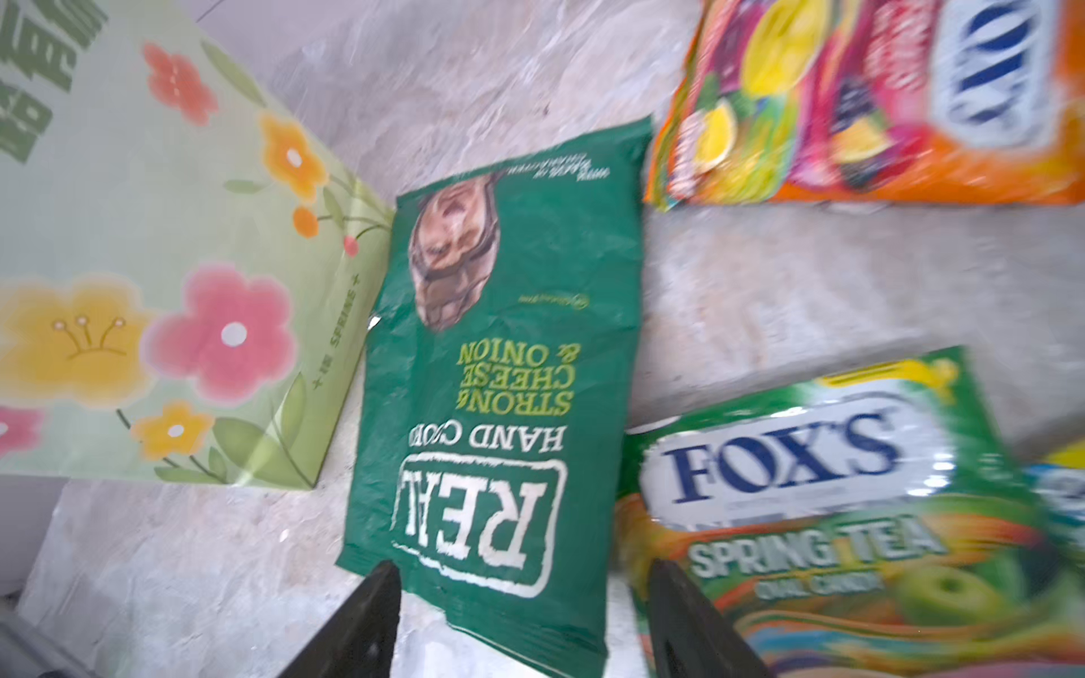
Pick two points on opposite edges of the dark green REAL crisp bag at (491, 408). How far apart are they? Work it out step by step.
Physical size ≈ 24.3 cm
Endpoints: (469, 633), (517, 159)
Size in the image = √((517 − 469)² + (633 − 159)²) = 476 px
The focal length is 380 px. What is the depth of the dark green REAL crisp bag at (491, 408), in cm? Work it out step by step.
Distance = focal length × physical size / size in the image = 380 × 24.3 / 476 = 19.4 cm
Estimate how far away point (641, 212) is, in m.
0.213
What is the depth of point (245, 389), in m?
0.216
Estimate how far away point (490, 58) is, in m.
0.335
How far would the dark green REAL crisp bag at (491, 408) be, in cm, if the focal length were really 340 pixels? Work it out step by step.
Distance = focal length × physical size / size in the image = 340 × 24.3 / 476 = 17.4 cm
